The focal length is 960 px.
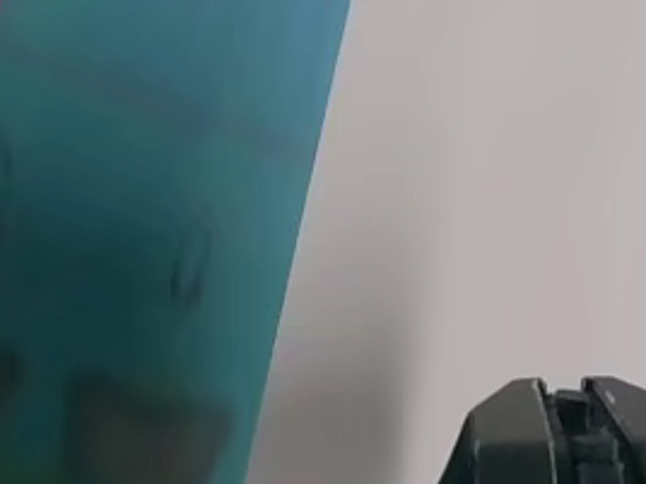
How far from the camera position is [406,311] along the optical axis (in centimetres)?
15.1

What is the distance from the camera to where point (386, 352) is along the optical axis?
14.5 cm

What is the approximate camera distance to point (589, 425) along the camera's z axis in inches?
3.24

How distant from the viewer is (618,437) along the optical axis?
74 millimetres

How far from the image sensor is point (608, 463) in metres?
0.071

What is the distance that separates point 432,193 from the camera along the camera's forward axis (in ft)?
0.540

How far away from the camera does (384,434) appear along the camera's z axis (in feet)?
0.448

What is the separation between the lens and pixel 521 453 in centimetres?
7.1
